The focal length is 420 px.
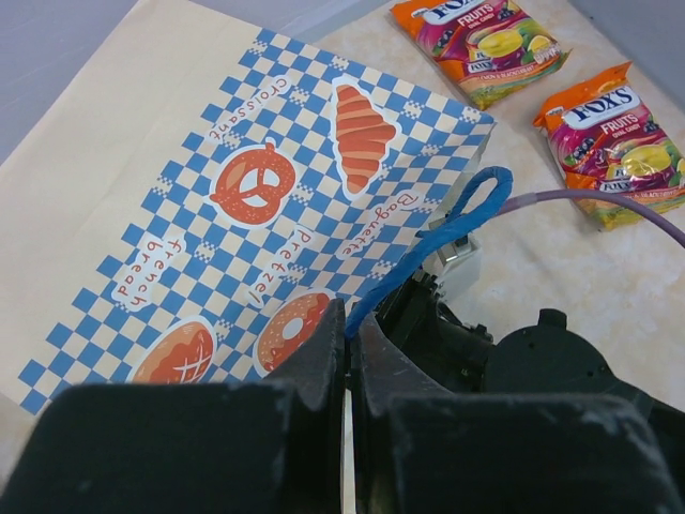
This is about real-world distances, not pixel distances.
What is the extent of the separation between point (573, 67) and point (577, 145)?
0.127m

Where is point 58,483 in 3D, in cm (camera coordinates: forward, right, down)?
(3.0, -2.1, 1.6)

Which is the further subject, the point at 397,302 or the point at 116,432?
the point at 397,302

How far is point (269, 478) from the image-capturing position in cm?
3.1

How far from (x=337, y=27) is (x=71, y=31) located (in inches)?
10.90

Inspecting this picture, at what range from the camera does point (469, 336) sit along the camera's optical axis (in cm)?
27.3

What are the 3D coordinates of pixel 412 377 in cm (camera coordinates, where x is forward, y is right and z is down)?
(8.4, 1.3, 2.4)

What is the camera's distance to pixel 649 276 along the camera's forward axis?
41.3 cm

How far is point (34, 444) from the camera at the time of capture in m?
0.032

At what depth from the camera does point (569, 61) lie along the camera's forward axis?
48.1 cm

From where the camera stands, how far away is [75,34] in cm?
35.5

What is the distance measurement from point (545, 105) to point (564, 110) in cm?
2.0

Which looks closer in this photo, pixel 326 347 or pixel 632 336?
pixel 326 347

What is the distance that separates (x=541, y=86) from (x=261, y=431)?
21.08 inches

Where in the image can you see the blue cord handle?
(450, 230)

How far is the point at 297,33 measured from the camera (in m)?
0.490

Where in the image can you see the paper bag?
(300, 214)

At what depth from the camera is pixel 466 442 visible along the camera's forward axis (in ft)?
0.102

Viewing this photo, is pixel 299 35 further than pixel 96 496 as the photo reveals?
Yes
